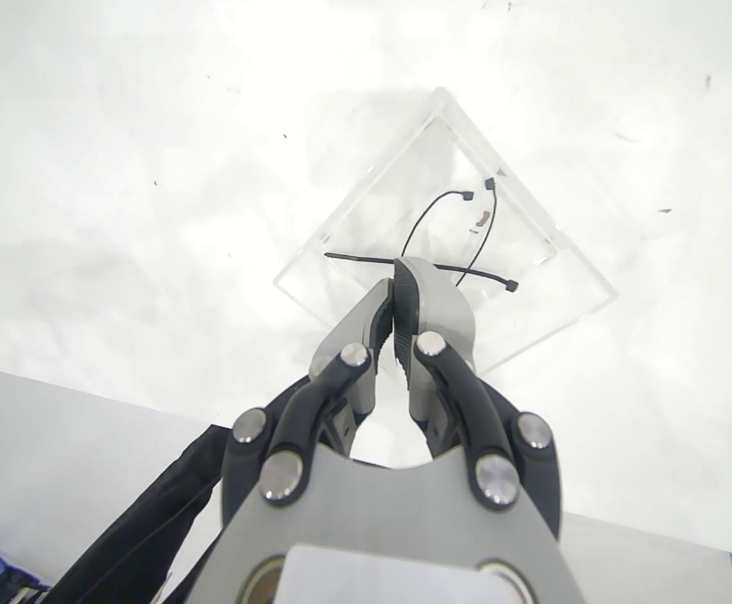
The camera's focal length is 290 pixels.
what depth is the small brownish scrap at (482, 220) at
Tell me briefly. -> Estimated at 12.7 centimeters.
what depth is the spot at (637, 467) at
Tell me briefly. -> Estimated at 18.7 centimeters.
what depth is the spot at (713, 280) at
Tell me briefly. -> Estimated at 11.7 centimeters.
what depth is the spot at (311, 43) at
Tell me briefly. -> Estimated at 10.7 centimeters.
what depth is the spot at (77, 322) at
Tell me briefly. -> Estimated at 22.5 centimeters.
what depth is the spot at (700, 530) at
Tell me briefly. -> Estimated at 20.6 centimeters.
Tell me whether the spot at (701, 127) is closer to the camera than the spot at (667, 392). Return a boolean. -> true
Please give distance of the small brownish scrap at (482, 220) from the spot at (667, 392). Tell me briefly. -> Around 15.1 centimeters.
